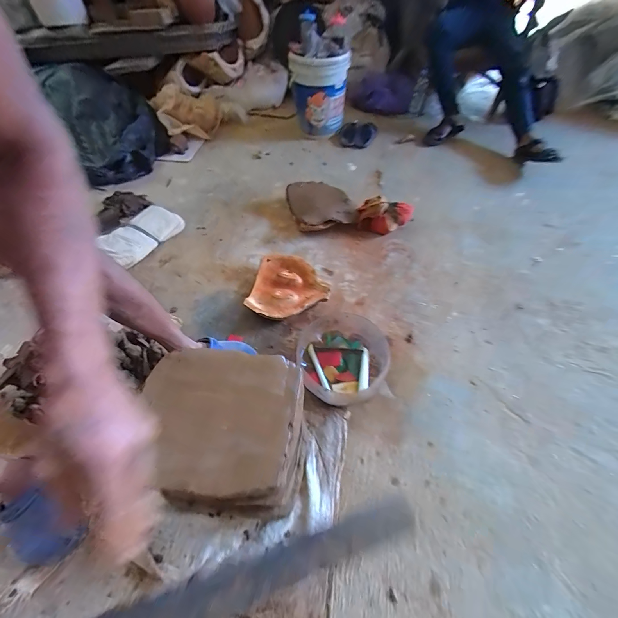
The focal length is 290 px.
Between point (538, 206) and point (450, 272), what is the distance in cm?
55.1

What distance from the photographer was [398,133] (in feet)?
5.444

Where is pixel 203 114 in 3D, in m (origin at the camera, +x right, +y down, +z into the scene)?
(-0.589, -1.085, 1.626)

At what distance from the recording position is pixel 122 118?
149.7cm

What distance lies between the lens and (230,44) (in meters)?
1.762

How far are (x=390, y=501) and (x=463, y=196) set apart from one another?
1.340m

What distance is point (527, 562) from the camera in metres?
0.593

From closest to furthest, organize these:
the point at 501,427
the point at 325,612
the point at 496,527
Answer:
the point at 325,612 < the point at 496,527 < the point at 501,427

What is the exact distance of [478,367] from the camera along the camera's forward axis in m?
0.832

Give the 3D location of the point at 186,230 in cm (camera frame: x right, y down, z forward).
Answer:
(-50.1, -32.3, 119.7)

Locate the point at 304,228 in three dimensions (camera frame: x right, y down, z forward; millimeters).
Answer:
(-20, -327, 1188)

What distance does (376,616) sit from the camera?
0.554 m

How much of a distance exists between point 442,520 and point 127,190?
163.5 centimetres

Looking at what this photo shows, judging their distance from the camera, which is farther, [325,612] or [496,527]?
[496,527]

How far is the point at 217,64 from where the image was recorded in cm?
176.5

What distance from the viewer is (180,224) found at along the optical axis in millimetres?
1196

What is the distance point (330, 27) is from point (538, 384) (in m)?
1.819

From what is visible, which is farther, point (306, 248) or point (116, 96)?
point (116, 96)

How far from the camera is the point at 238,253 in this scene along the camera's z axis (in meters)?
1.129

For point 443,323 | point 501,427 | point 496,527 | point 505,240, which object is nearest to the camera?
point 496,527

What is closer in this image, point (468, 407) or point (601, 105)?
point (468, 407)

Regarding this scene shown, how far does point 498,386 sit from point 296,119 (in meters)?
1.628

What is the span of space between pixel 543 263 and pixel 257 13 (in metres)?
2.130
